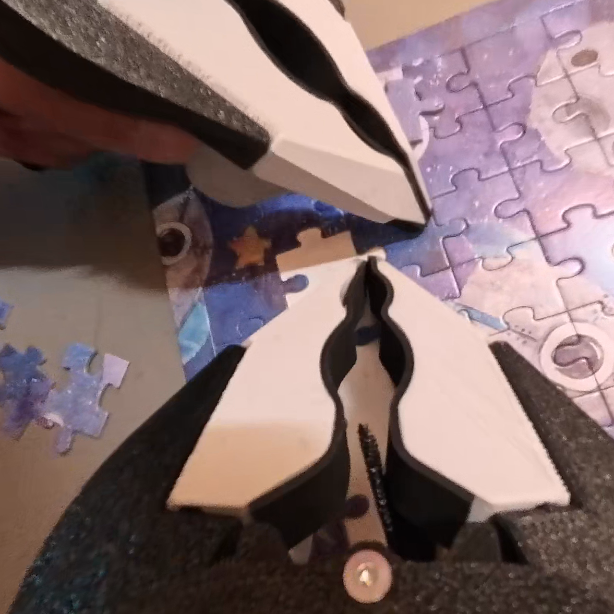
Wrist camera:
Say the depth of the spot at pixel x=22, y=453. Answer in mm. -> Around 188 mm
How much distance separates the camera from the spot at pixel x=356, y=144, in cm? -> Around 12 cm
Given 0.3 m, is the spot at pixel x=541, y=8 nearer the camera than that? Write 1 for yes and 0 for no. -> 1
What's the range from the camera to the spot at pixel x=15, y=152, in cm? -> Around 16 cm
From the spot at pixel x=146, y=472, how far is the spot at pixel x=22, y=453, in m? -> Around 0.15 m
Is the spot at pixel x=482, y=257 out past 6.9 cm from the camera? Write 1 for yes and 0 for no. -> 1
